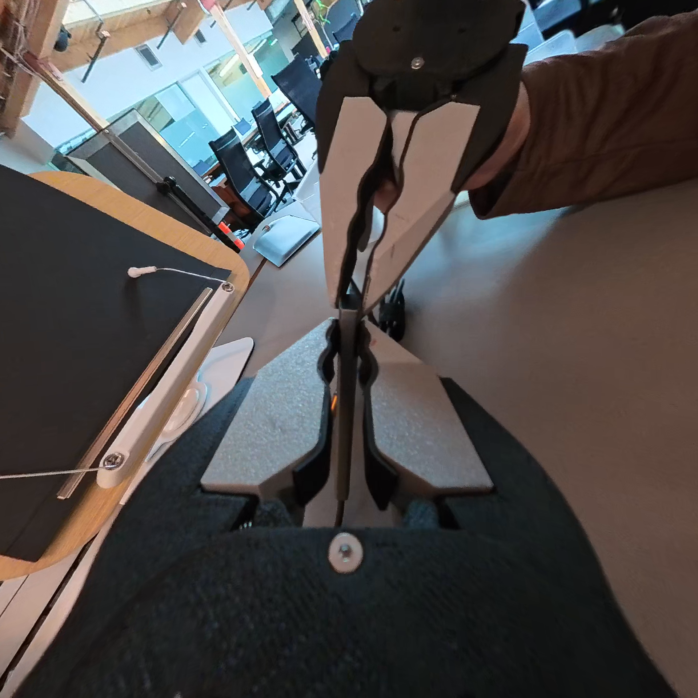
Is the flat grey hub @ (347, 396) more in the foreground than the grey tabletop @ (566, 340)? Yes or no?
Yes

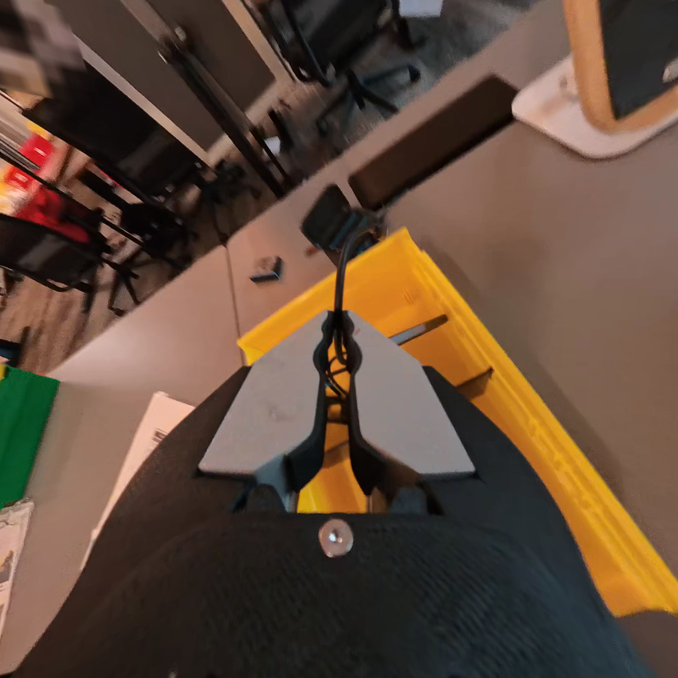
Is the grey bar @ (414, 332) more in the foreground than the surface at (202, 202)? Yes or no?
Yes

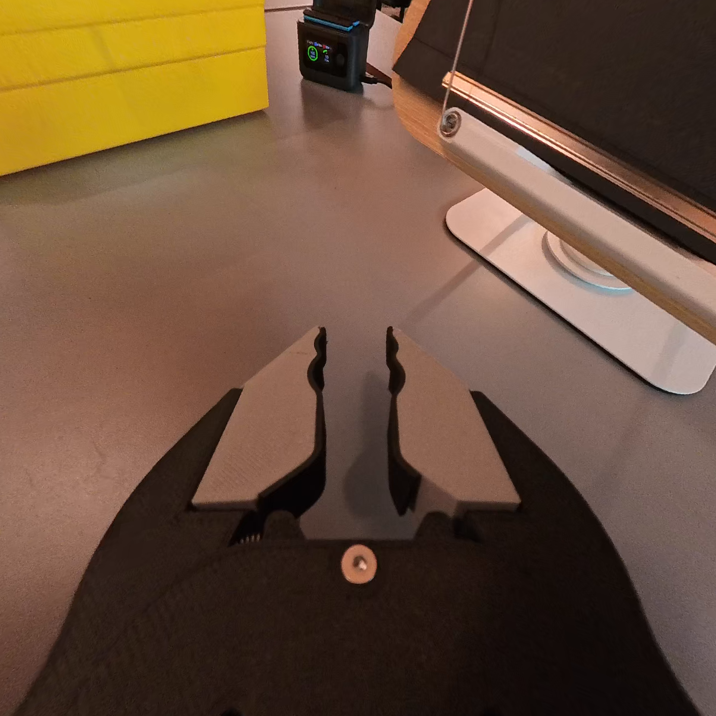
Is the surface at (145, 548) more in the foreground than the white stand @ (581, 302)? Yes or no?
Yes

